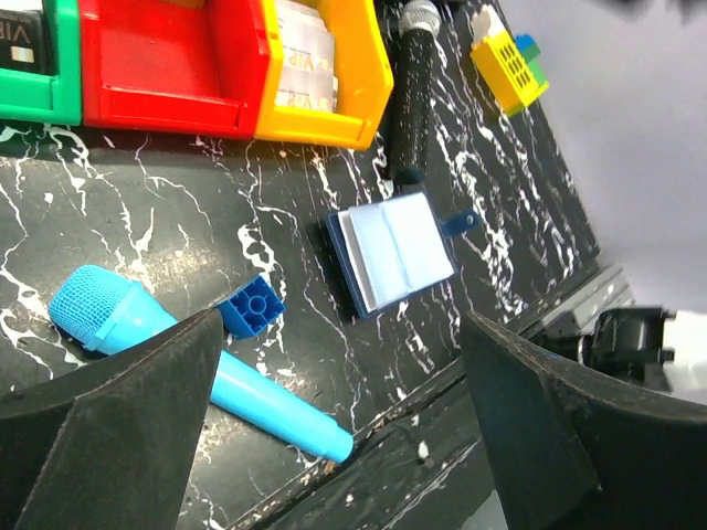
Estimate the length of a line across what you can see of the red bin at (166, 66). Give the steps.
Physical size ≈ 12.1 cm
Opposite edges: (82, 69), (266, 69)
Size in the image = 266 − 82 = 184 px
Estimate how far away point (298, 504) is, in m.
0.34
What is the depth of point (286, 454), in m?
0.34
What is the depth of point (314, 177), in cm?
41.2
